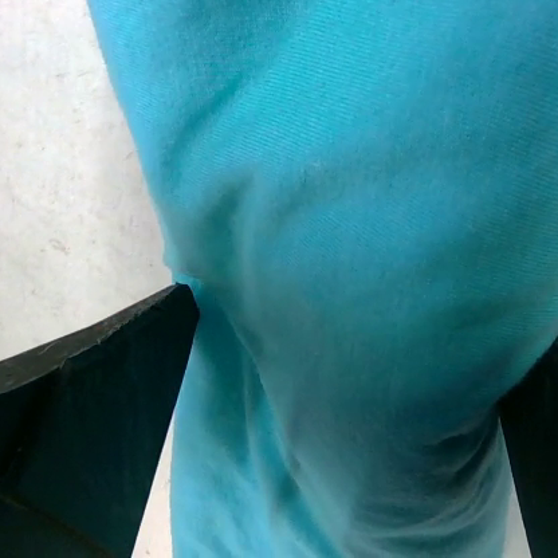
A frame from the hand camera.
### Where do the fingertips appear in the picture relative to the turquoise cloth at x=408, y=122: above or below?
The fingertips appear below the turquoise cloth at x=408, y=122 in the picture.

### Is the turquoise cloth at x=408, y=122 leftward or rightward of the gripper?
Right, as far as I can tell.

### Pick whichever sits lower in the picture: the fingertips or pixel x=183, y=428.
Pixel x=183, y=428 is lower in the picture.

